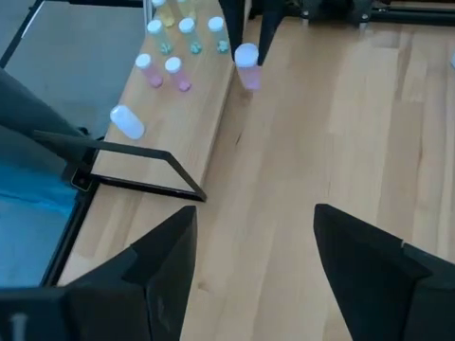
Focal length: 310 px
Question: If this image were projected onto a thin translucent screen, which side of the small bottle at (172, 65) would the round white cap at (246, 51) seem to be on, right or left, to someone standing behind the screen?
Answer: Left.

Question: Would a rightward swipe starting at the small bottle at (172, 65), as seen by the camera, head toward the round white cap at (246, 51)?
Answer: Yes.

